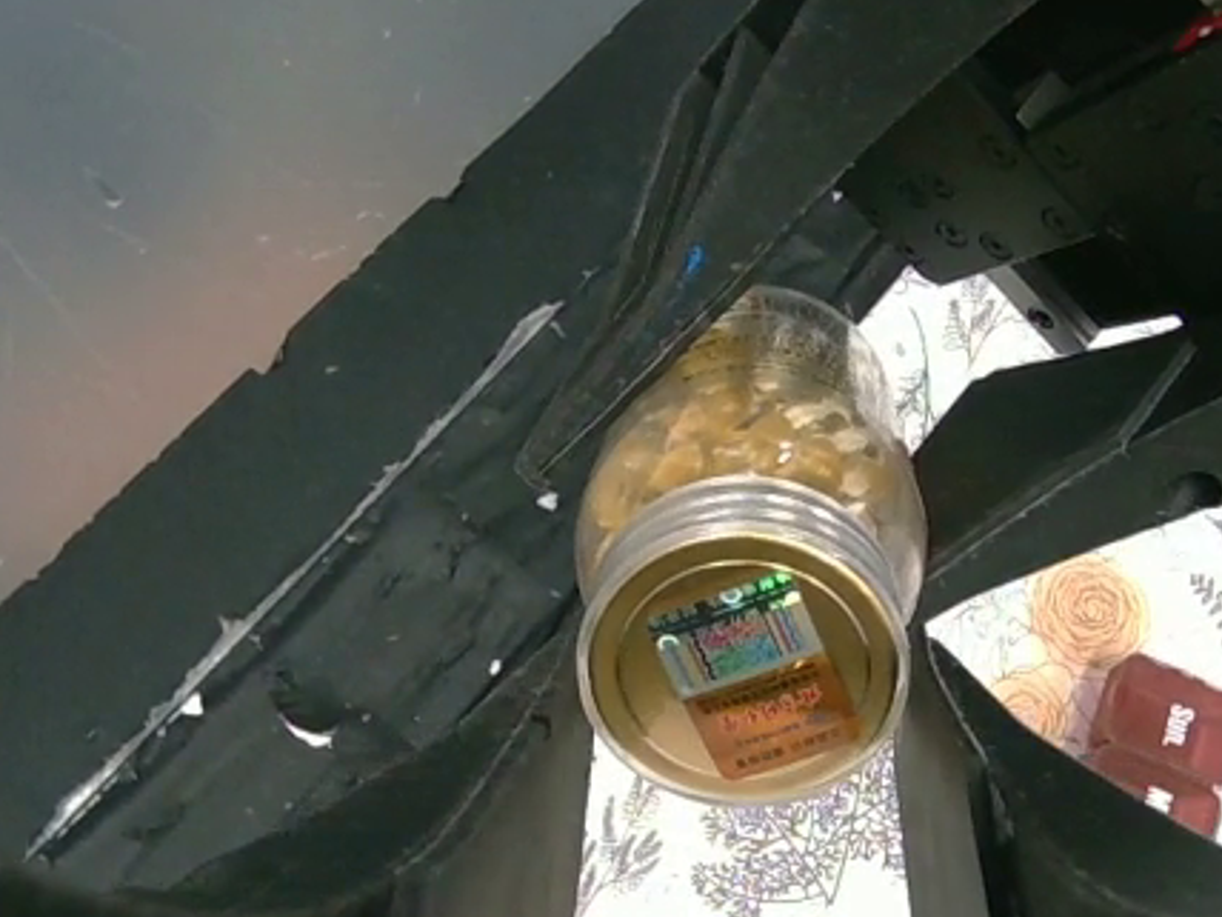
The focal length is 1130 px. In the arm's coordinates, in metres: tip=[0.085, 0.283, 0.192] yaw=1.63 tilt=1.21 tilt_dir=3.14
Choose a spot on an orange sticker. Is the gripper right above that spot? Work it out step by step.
Orange sticker: at (778, 721)
Where the gripper would land: (747, 665)
Gap right in the picture ≈ 0.001 m
Gap up in the picture ≈ -0.010 m
Picture right, in the arm's axes = (cos(yaw), sin(yaw)) = (cos(1.63), sin(1.63)) = (-0.059, 0.998)
Picture up, in the arm's axes = (-sin(yaw), cos(yaw)) = (-0.998, -0.059)
Move = gap right × picture right + gap up × picture up = 0.001 × (-0.059, 0.998) + (-0.010) × (-0.998, -0.059) = (0.010, 0.002) m
Target = tip + move = (0.085, 0.283) + (0.010, 0.002) = (0.095, 0.285) m
Distance to move = √(0.010² + 0.002²) = 0.010 m
Lined up (within 0.02 m)? 0.010 < 0.02, so yes
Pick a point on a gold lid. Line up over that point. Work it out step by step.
Gold lid: at (740, 667)
Where the gripper would land: (747, 665)
Gap right in the picture ≈ -0.004 m
Gap up in the picture ≈ -0.005 m
Picture right, in the arm's axes = (cos(yaw), sin(yaw)) = (cos(1.63), sin(1.63)) = (-0.059, 0.998)
Picture up, in the arm's axes = (-sin(yaw), cos(yaw)) = (-0.998, -0.059)
Move = gap right × picture right + gap up × picture up = -0.004 × (-0.059, 0.998) + (-0.005) × (-0.998, -0.059) = (0.005, -0.004) m
Target = tip + move = (0.085, 0.283) + (0.005, -0.004) = (0.090, 0.279) m
Distance to move = √(0.005² + (-0.004)²) = 0.006 m
Lined up to begin with (within 0.02 m)? 0.006 < 0.02, so yes
